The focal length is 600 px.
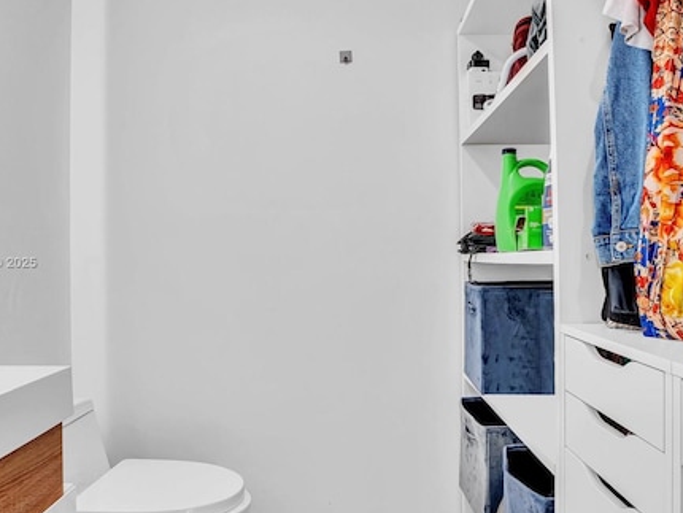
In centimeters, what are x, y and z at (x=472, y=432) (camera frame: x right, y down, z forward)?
(41, 55, 186)

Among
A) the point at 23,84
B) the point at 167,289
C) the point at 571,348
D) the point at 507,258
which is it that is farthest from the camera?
the point at 167,289

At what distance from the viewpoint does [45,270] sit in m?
2.00

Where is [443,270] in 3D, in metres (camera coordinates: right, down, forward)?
(0.37, 0.05, 2.18)

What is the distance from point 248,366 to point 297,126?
0.89 metres

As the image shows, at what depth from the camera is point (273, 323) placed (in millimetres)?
2181

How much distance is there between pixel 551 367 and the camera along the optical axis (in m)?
1.84

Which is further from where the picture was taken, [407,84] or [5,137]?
[407,84]

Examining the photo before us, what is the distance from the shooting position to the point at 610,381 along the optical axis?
0.96 metres

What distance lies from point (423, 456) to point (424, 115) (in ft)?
4.06

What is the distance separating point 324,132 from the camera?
85.8 inches

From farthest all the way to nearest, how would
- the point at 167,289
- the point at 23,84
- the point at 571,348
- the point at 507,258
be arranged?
1. the point at 167,289
2. the point at 23,84
3. the point at 507,258
4. the point at 571,348

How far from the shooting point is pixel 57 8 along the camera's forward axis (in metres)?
2.07

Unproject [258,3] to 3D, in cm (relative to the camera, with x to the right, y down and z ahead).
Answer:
(-30, -92, 219)

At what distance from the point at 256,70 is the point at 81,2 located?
2.24ft

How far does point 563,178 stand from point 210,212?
1370 millimetres

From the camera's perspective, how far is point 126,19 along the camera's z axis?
86.7 inches

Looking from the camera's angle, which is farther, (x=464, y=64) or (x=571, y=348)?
(x=464, y=64)

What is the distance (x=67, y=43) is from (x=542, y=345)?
1921 millimetres

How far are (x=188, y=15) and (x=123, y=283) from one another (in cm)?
101

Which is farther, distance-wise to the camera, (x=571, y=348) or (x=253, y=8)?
(x=253, y=8)

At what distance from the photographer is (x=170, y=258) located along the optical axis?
2.19 meters

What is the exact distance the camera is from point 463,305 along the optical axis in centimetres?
216
